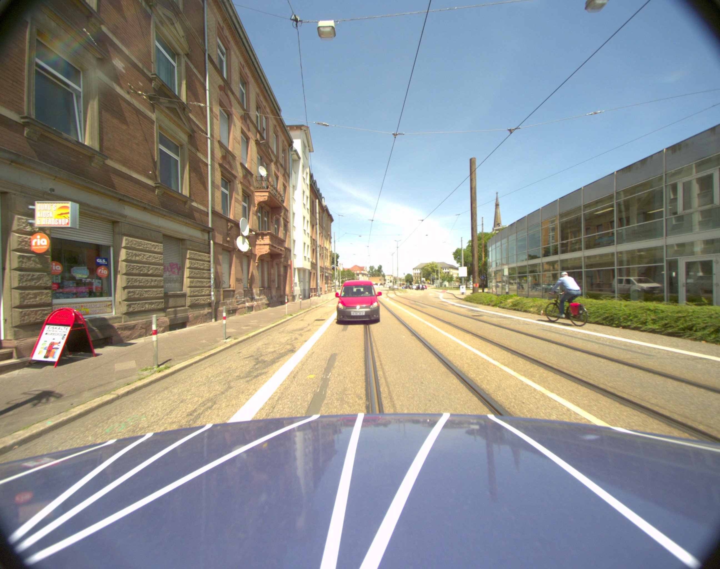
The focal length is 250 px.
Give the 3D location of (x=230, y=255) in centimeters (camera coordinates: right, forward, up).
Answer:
(-672, 1295, 162)

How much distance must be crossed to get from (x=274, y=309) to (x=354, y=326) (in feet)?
30.1

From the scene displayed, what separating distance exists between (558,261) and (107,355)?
906 inches

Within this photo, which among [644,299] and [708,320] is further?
[644,299]

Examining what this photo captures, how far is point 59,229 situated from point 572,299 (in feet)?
44.8

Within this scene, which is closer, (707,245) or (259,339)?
(259,339)

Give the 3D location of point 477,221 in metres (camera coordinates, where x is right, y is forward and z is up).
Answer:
(10.21, 22.33, 5.78)

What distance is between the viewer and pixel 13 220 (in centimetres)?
478

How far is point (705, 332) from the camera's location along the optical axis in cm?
616

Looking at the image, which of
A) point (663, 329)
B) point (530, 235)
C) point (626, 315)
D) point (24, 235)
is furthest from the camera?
point (530, 235)

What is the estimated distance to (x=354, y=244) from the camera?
82.8ft

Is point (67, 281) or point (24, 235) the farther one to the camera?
point (67, 281)

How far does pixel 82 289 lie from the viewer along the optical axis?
24.6 feet

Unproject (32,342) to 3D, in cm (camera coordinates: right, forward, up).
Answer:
(-653, 503, -109)

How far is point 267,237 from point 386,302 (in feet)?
38.7

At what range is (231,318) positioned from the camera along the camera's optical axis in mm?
12502

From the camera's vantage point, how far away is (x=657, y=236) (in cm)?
1136

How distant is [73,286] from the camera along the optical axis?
6068mm

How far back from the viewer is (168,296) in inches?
348

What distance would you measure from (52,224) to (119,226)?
2.16 m

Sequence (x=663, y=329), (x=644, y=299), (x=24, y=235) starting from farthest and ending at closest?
(x=644, y=299)
(x=663, y=329)
(x=24, y=235)

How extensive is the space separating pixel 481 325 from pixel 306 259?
67.1 feet

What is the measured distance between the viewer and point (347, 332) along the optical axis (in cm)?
903
